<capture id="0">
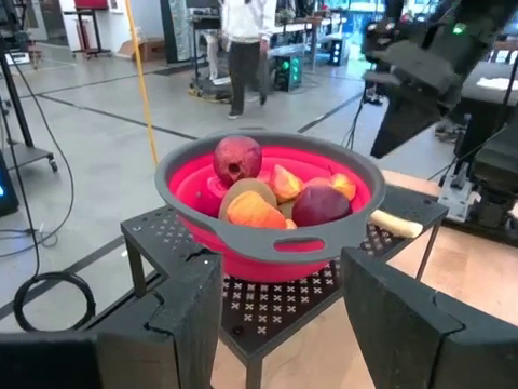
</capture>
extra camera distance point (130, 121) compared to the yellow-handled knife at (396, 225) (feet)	11.1
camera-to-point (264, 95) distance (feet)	15.2
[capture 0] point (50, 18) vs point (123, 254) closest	point (123, 254)
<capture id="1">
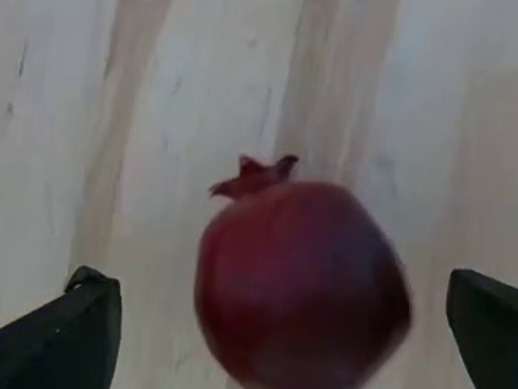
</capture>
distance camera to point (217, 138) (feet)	0.4
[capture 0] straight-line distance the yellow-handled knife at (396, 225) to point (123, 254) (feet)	5.6
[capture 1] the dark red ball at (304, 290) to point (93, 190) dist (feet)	0.2
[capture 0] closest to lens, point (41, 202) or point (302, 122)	point (41, 202)
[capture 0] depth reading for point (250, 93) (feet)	15.9
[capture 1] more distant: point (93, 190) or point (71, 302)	point (93, 190)
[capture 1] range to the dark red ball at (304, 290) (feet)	0.3
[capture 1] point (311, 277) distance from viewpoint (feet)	0.3
